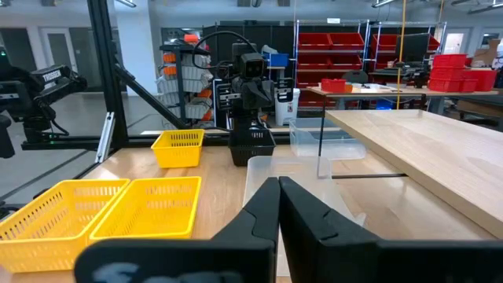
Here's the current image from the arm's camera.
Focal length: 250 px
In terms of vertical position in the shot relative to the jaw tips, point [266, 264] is further down.
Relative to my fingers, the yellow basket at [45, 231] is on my left.
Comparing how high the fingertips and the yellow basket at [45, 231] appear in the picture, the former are higher.
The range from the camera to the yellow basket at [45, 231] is 14.1 inches.
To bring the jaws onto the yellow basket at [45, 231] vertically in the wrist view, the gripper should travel 7.4 inches down.
